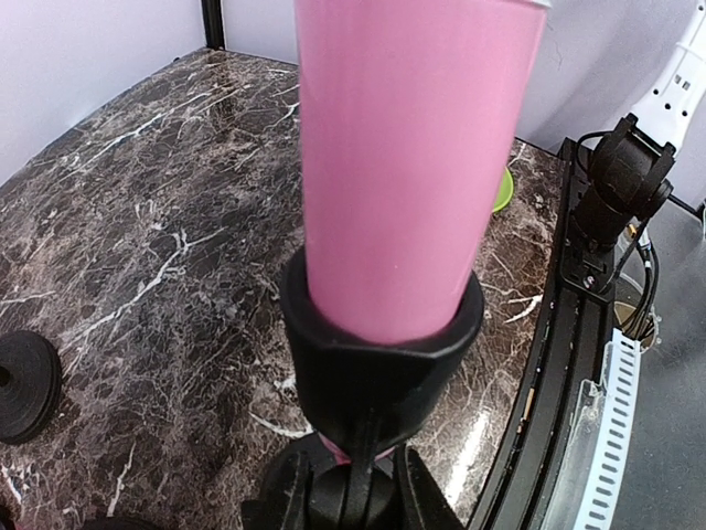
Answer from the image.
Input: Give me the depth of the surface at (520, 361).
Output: 296 millimetres
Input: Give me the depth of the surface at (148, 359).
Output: 280 millimetres
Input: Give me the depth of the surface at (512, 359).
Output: 297 millimetres
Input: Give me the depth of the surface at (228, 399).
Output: 267 millimetres
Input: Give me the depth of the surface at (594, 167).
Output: 309 millimetres
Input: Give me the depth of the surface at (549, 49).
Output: 434 millimetres
